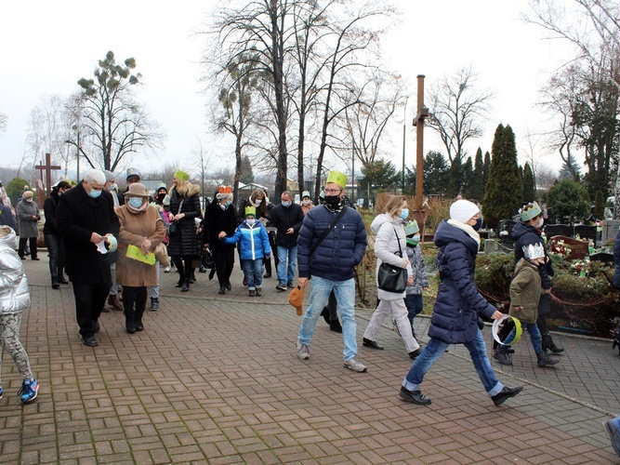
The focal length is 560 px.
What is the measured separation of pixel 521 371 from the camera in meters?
5.86

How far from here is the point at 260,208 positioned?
11.7m

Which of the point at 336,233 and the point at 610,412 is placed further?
the point at 336,233

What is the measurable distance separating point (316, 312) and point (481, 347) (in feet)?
5.90

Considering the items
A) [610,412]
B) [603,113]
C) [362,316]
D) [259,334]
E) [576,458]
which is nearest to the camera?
[576,458]

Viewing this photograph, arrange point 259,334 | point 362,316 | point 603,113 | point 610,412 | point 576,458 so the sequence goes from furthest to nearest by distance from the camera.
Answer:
point 603,113
point 362,316
point 259,334
point 610,412
point 576,458

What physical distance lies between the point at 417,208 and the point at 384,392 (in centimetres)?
1407

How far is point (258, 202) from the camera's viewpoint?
11354 millimetres

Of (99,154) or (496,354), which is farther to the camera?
(99,154)

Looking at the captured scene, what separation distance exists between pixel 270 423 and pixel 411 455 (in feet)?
3.55

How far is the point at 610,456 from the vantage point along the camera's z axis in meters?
3.89

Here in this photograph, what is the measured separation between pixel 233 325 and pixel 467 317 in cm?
377

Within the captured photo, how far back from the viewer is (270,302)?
9183 millimetres

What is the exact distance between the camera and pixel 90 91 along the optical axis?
41.6 metres

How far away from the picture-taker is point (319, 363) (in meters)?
5.86

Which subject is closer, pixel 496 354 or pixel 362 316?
pixel 496 354

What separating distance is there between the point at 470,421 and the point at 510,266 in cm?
389

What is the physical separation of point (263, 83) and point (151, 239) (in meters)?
20.1

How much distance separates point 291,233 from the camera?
10.4 metres

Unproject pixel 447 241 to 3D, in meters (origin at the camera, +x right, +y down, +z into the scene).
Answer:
(1.12, 0.07, 4.55)

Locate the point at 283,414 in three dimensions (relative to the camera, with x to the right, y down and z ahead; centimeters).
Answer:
(-20, 143, 442)

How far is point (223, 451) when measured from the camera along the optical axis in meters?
3.71

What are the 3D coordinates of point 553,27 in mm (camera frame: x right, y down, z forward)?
(9623, -8098, 21975)
